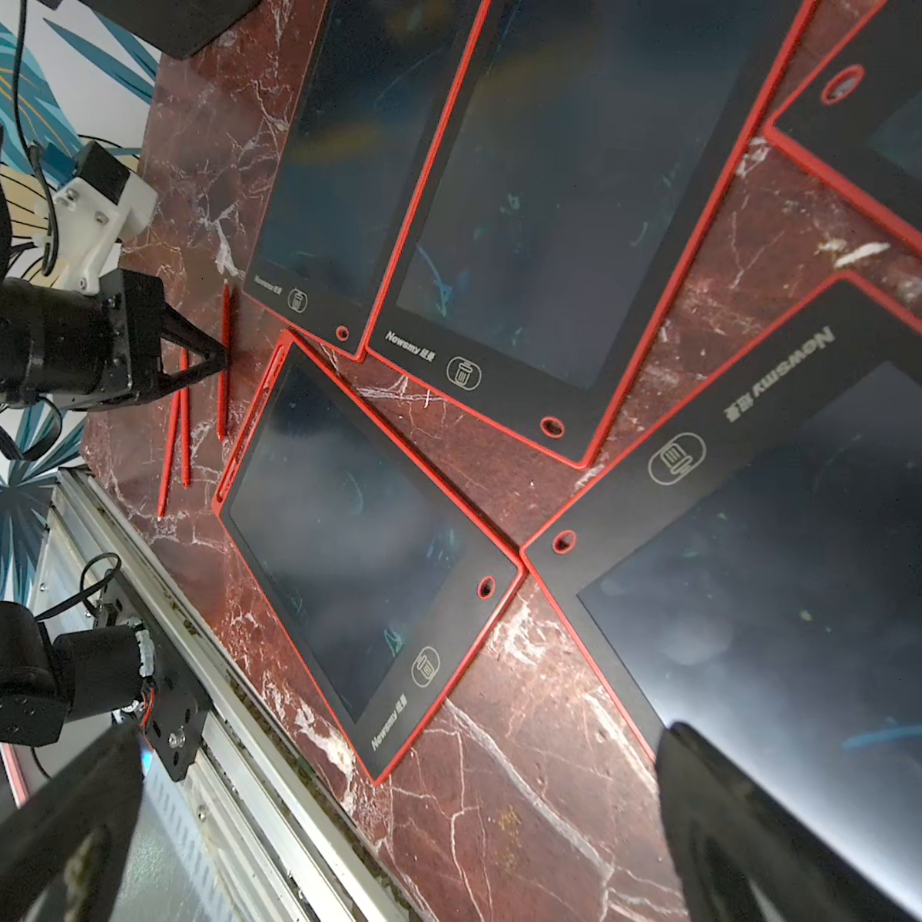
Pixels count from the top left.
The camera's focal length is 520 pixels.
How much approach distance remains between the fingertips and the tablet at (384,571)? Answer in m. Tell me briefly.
The tablet at (384,571): 0.160 metres.
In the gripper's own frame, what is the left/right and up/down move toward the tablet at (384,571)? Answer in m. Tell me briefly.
Go 0.007 metres left and 0.089 metres down.
